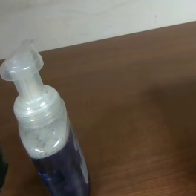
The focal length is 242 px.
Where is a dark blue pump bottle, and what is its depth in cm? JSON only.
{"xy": [45, 136], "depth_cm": 20.2}
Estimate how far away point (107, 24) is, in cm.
62.4
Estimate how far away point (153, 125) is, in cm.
33.9
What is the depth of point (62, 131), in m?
0.210
